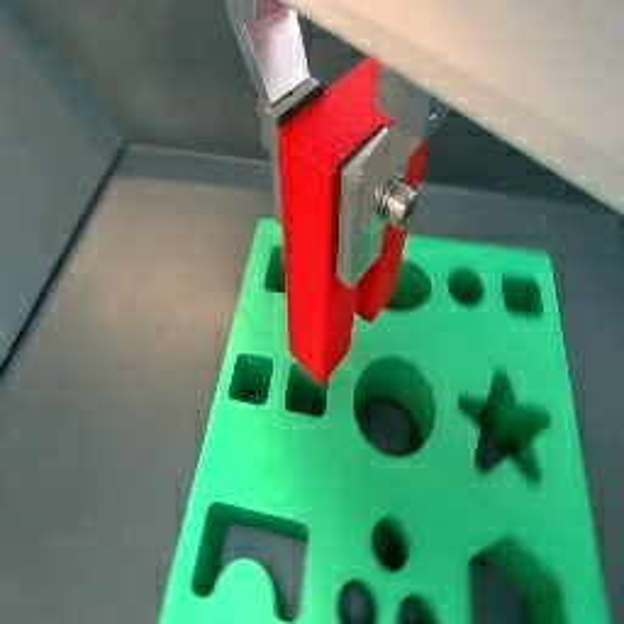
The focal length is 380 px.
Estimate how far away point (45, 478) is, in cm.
29.0
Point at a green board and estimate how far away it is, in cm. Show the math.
Location: (442, 454)
Opposite edges: (210, 422), (574, 422)
Apparent size = 574 - 210 = 364 px
Physical size ≈ 22.9 cm
Depth = focal length * physical size / apparent size = 380 * 22.9 / 364 = 23.9 cm
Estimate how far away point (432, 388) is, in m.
0.25
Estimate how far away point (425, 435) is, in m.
0.27
